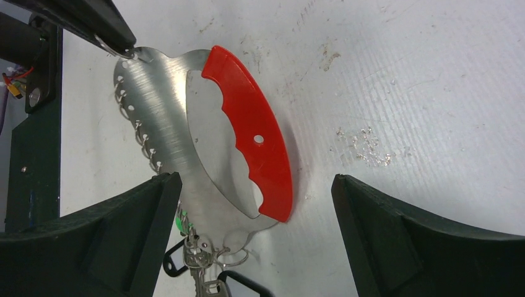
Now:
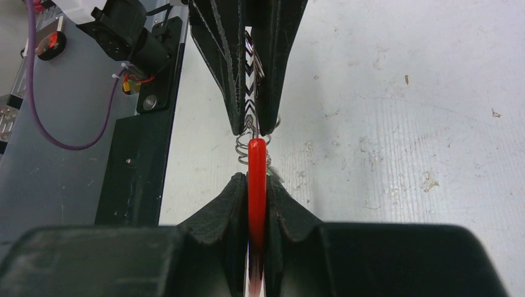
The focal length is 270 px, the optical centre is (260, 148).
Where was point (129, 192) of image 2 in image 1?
[30, 204]
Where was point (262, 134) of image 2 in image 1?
moved
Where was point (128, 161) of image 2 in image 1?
[24, 169]
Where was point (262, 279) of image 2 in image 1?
moved
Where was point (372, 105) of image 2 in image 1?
out of view
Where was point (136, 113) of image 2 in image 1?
[27, 115]
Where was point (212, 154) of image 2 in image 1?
[98, 128]
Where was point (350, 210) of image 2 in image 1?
hidden
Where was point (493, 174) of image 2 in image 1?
[404, 11]
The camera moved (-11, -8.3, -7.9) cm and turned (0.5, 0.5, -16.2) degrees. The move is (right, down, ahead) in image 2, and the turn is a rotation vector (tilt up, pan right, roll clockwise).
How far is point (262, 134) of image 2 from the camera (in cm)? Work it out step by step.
In image 1: it moved, so can't triangulate
Depth ≈ 14.9 cm
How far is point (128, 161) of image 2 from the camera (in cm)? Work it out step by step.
In image 1: (24, 169)
Lens distortion: small
Corrected for the turn = (24, 169) rotated by (-0.5, -0.5, 16.2) degrees = (23, 104)
Disparity in x = 23 - 128 = -105 px
Pixels from centre = 23 - 260 = -237 px
Depth = (focal length × move right - pixels from centre × move ahead) / disparity = (270 × (-11) - (-237) × (-7.9)) / (-105) = (-2970 - 1872.3) / (-105) = -4842.3 / (-105) = 46.1 cm
